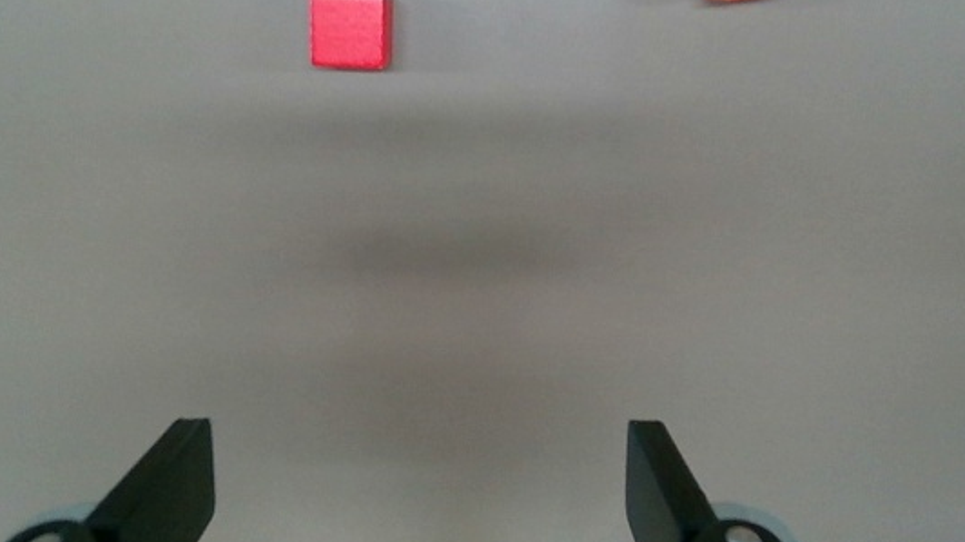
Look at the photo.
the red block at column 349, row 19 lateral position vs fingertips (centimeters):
left: 6.5
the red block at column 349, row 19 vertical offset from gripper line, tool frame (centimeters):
up: 13.4
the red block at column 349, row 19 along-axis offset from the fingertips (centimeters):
29.8
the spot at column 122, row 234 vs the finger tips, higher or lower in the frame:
higher
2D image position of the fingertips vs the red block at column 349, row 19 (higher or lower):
lower
